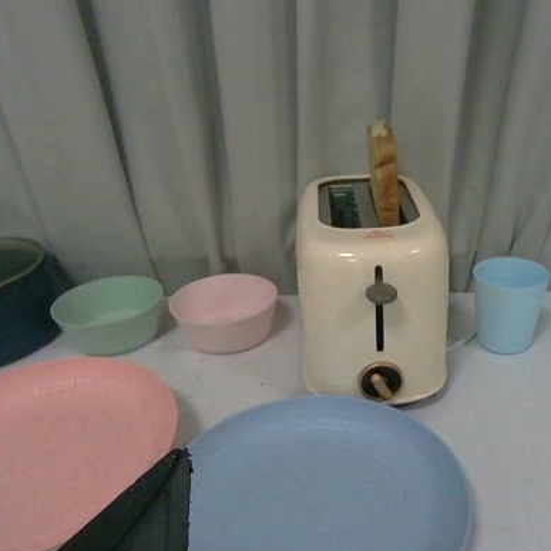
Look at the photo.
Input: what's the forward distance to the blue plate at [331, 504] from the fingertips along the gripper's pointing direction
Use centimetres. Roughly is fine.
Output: 22cm forward.
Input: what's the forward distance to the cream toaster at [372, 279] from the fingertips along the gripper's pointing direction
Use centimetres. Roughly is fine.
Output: 33cm forward.
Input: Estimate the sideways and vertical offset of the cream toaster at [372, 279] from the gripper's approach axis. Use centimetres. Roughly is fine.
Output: 1cm right and 12cm down.
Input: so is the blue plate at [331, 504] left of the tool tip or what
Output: yes
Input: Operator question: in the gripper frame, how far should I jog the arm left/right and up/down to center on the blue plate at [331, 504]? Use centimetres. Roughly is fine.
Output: 2cm left and 26cm down.
